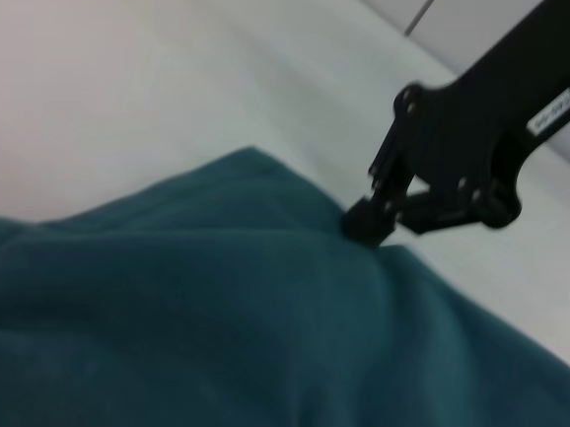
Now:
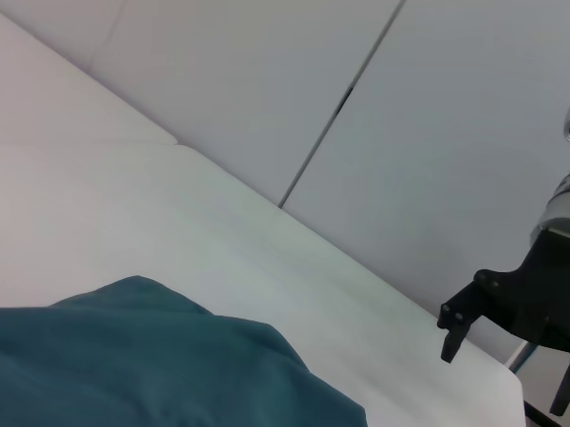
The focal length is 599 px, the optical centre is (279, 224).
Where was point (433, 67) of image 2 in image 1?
out of view
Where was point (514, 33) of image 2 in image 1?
out of view
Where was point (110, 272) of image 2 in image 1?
[206, 140]
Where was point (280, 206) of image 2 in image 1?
[407, 34]
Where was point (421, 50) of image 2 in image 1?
out of view
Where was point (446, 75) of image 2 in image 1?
out of view
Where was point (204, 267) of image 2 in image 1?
[321, 128]
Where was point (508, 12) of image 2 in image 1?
out of view
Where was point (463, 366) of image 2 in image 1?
out of view
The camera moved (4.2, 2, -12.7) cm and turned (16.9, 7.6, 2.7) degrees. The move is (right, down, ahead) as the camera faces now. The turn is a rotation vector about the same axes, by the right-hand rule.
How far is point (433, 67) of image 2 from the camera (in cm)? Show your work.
Same point in image 1: out of view, so can't triangulate
Depth: about 79.6 cm
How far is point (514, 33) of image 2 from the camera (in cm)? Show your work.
Same point in image 1: out of view, so can't triangulate
Depth: about 75.7 cm
